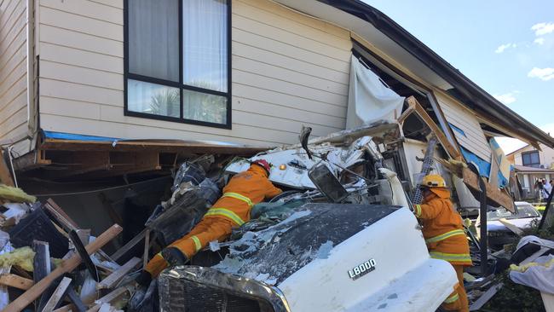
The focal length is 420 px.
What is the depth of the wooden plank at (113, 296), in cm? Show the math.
Opposite edges: (98, 304), (127, 287)
Actual size ≈ 32.5 cm
Size in pixels = √((127 - 98)² + (304 - 287)²) = 34 px
Depth = focal length × actual size / size in pixels = 420 × 32.5 / 34 = 401.5 cm
